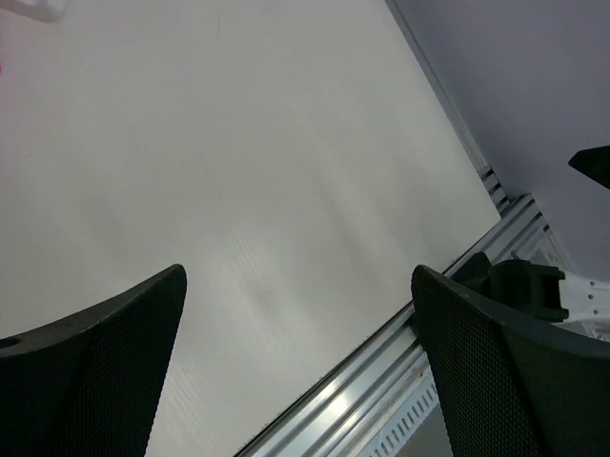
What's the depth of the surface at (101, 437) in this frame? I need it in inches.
3.5 inches.
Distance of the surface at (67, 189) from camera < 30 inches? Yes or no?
Yes.
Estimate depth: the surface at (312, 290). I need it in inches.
18.2 inches.
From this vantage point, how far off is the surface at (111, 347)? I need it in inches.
3.6 inches.
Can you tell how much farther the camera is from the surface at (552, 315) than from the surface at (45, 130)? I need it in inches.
2.6 inches.
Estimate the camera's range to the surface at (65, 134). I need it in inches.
14.6 inches.
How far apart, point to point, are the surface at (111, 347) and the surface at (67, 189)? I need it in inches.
13.1 inches.
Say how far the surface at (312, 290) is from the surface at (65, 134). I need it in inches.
12.4 inches.
